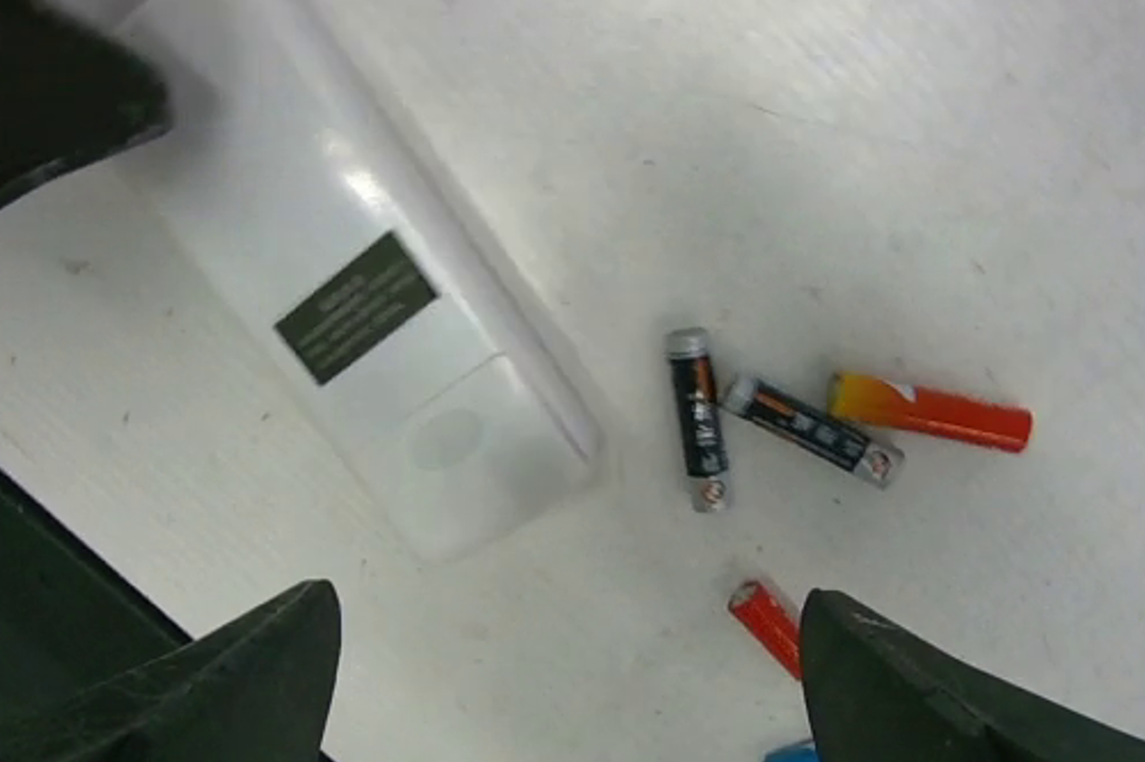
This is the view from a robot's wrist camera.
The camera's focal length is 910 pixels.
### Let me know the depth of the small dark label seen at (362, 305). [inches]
about 7.7 in

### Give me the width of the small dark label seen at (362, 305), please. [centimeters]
about 1.6 cm

